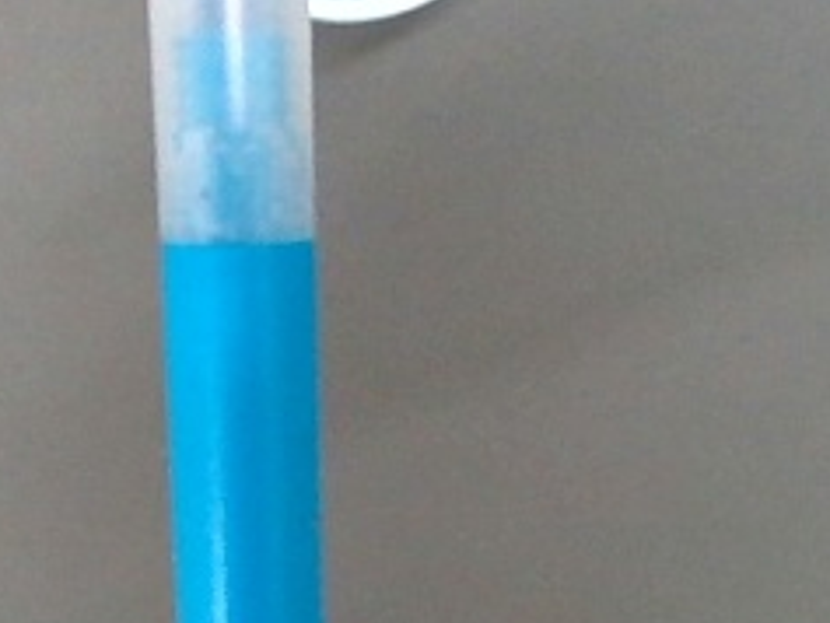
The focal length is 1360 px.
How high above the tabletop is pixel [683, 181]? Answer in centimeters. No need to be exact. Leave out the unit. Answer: 0
